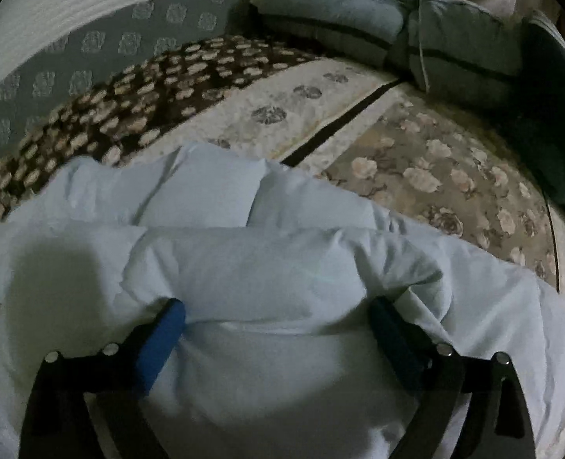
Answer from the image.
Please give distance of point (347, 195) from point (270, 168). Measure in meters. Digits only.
0.066

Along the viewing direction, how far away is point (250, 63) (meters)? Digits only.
0.441

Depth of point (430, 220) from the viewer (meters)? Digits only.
0.212

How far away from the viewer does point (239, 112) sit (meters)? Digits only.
0.316

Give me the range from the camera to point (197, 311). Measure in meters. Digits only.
0.111

